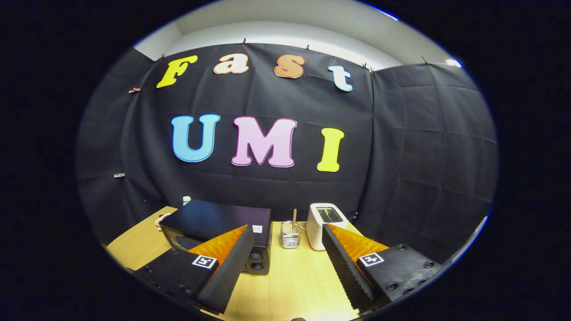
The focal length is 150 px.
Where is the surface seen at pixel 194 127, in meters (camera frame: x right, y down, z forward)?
(-0.586, -0.273, 0.735)

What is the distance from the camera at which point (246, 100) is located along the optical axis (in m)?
0.778

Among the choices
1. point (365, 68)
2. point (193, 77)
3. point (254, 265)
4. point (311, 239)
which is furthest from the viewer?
point (365, 68)

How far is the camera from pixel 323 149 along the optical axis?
91.5cm

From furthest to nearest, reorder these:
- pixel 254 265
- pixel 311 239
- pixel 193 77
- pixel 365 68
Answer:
pixel 365 68 → pixel 193 77 → pixel 311 239 → pixel 254 265

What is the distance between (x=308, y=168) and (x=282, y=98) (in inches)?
20.90

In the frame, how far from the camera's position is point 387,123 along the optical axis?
864 mm

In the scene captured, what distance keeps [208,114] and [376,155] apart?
119.3 centimetres

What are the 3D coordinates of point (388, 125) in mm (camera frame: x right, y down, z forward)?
(734, -346, 858)

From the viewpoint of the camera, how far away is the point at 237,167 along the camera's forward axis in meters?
0.822

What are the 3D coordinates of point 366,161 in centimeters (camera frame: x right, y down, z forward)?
(58.3, -4.5, 100.5)

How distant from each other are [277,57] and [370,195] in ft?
4.469

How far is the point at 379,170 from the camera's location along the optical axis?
0.934 m

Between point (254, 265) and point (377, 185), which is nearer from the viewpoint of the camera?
point (254, 265)

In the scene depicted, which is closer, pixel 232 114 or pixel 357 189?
pixel 232 114

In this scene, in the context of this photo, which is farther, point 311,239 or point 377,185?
point 377,185

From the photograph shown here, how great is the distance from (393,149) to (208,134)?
122.6 cm

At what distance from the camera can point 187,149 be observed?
2.436ft

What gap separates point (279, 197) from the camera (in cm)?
88.9

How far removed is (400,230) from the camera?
0.700 metres

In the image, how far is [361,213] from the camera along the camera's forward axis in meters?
1.024

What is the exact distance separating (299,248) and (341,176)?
654mm

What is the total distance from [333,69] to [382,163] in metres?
0.900
